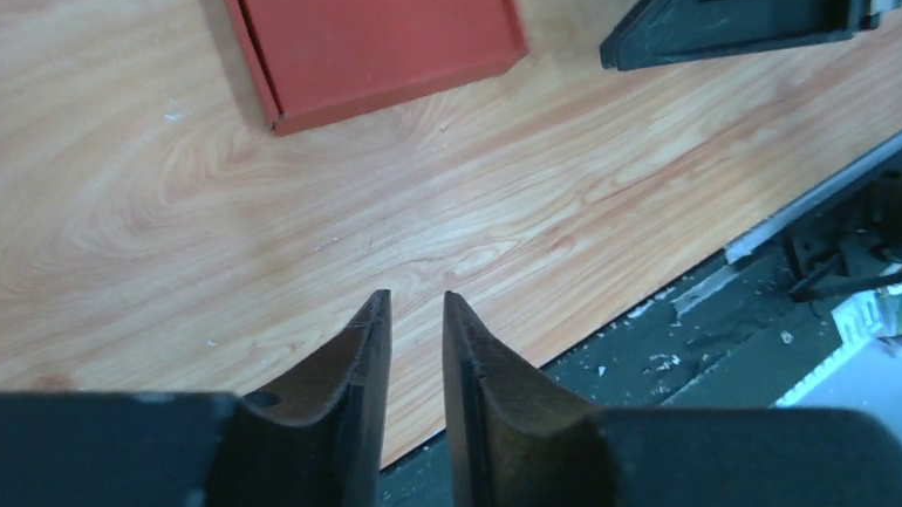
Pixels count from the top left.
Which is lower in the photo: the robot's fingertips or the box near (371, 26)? the robot's fingertips
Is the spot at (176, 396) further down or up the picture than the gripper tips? down
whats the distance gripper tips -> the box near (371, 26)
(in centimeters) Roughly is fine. about 14 cm
